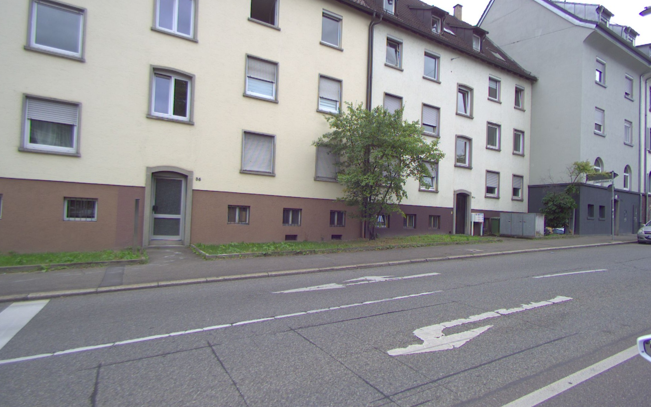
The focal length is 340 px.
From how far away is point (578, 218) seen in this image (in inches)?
805

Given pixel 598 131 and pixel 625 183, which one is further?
pixel 625 183

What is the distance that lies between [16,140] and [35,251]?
3237 millimetres

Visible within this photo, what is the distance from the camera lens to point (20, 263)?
7613 mm

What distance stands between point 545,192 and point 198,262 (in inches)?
787

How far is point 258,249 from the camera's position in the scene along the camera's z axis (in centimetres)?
1047

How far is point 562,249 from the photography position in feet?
43.5

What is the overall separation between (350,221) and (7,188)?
39.4 feet

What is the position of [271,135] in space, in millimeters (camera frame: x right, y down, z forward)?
(-2215, -2667, 13807)

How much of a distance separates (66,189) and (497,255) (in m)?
14.1

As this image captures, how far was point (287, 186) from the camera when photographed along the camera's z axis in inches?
556

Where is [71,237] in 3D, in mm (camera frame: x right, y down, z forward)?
(-7903, 1007, 10487)

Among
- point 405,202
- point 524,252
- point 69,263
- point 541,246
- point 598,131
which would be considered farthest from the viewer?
point 598,131

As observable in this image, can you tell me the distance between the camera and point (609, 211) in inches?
740

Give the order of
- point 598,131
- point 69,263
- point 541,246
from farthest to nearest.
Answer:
point 598,131, point 541,246, point 69,263

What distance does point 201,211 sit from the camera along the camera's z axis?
488 inches

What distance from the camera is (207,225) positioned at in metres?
12.6

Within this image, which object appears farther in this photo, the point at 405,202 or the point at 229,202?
the point at 405,202

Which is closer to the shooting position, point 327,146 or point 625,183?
point 327,146

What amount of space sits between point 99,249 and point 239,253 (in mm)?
4576

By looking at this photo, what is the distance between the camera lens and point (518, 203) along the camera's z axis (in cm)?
2257

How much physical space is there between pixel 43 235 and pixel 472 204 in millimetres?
19952

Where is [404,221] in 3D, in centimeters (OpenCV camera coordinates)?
(428, 93, 1825)
